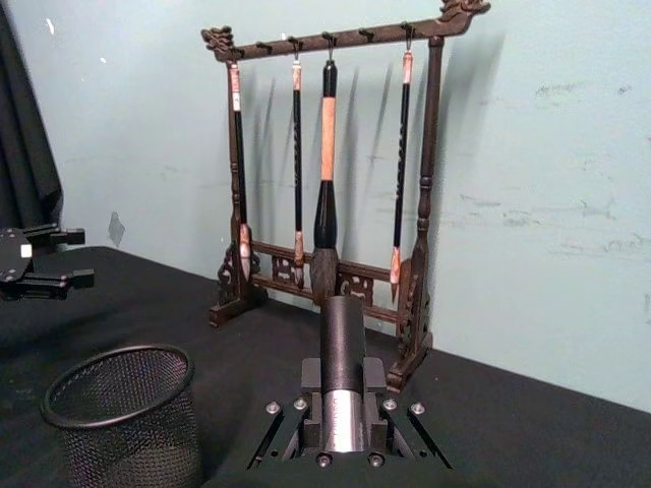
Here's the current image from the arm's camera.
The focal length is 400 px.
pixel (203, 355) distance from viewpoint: 45.6 centimetres.
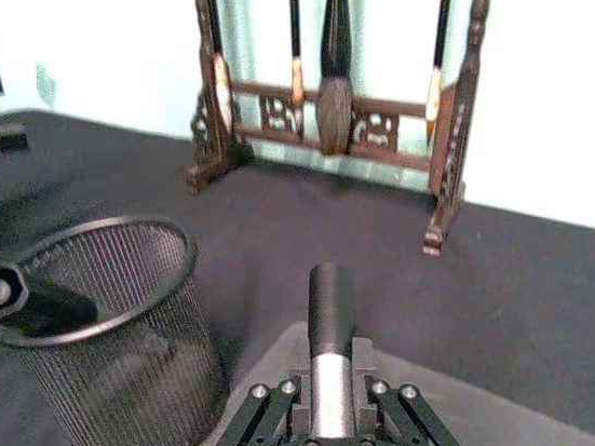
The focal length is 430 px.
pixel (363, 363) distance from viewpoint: 14.8 centimetres.
